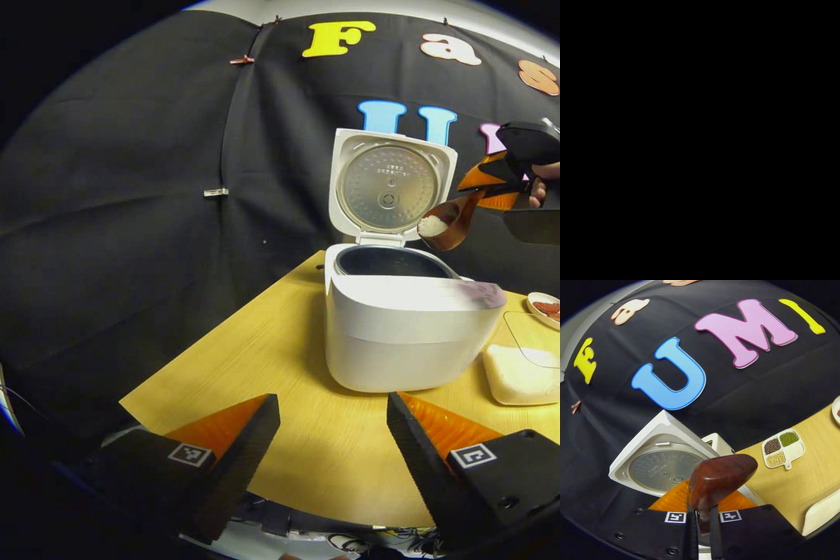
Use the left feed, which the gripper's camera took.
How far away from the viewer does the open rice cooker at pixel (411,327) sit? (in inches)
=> roughly 8.8 in
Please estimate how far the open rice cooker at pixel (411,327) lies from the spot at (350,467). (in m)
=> roughly 0.198 m
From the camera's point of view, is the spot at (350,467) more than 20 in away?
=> no
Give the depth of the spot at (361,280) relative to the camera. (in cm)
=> roughly 25.4 cm
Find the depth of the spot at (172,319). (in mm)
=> roughly 866 mm
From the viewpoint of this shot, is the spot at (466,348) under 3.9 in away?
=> no
